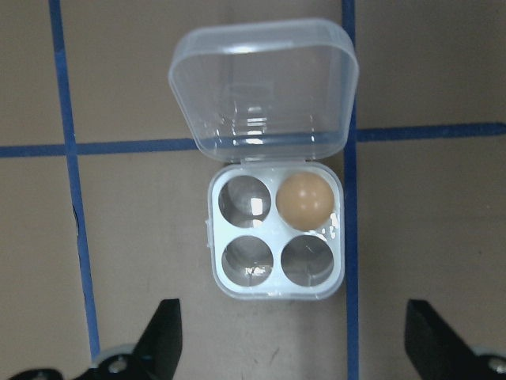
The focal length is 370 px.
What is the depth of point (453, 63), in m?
0.283
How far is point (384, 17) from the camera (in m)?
0.284
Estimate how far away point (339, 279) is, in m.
0.281
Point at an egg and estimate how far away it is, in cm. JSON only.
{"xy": [304, 197], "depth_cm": 24.9}
